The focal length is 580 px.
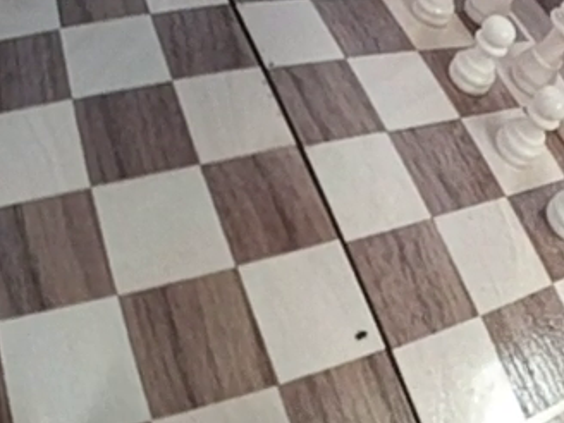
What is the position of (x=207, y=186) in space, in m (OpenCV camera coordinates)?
(-0.019, -0.006, 0.150)

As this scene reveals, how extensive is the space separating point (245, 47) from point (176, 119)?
0.122 ft

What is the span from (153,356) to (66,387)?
2.1 centimetres

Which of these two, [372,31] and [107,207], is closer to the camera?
[107,207]

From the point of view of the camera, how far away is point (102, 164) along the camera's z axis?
0.481ft

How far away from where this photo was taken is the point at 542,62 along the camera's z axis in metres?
0.190

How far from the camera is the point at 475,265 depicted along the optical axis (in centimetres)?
15.5

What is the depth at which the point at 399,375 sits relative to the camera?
0.443 feet

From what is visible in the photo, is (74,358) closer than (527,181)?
Yes

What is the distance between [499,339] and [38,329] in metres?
0.116

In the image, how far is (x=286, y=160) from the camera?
0.521ft

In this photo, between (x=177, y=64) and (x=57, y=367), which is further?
(x=177, y=64)

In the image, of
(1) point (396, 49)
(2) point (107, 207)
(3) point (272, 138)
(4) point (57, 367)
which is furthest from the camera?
(1) point (396, 49)

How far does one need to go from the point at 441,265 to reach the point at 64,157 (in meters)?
0.105

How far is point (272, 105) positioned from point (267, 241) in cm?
4.5

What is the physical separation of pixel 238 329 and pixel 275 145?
5.5 centimetres

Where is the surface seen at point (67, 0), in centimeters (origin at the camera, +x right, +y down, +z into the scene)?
(-7.1, -7.0, 17.4)

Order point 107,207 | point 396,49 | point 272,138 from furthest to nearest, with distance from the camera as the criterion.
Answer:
point 396,49, point 272,138, point 107,207

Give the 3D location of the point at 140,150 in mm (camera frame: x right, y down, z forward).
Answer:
(-38, -16, 151)

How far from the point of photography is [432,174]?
0.168 metres

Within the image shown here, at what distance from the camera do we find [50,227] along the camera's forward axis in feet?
0.442

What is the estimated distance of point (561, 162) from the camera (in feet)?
0.606

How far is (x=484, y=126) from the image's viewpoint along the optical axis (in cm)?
18.4
